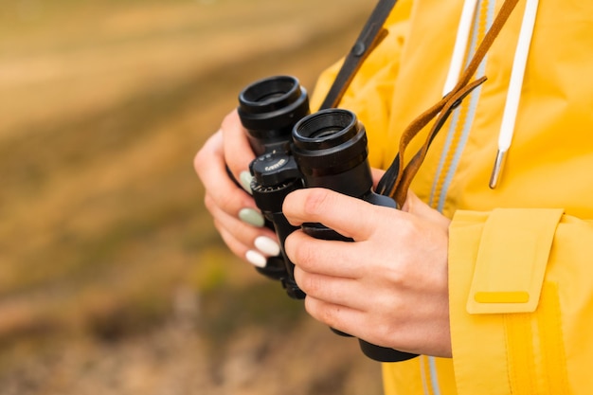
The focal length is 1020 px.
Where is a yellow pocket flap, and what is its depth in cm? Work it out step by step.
Location: (512, 260)
Edge pixels: (489, 313), (535, 208)
Size in the image = sqrt((535 - 489)^2 + (313 - 208)^2) = 115 px
Actual size: about 5.6 cm
Distance = focal length * actual size / size in the image = 1020 * 5.6 / 115 = 49.7 cm
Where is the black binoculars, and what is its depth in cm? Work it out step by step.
Location: (303, 167)
Edge pixels: (278, 76), (366, 354)
Size in the image = sqrt((366 - 278)^2 + (354 - 76)^2) = 292 px
Actual size: about 16.5 cm
Distance = focal length * actual size / size in the image = 1020 * 16.5 / 292 = 57.6 cm
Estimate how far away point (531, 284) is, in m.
0.493
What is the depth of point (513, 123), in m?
0.542
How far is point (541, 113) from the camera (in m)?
0.539
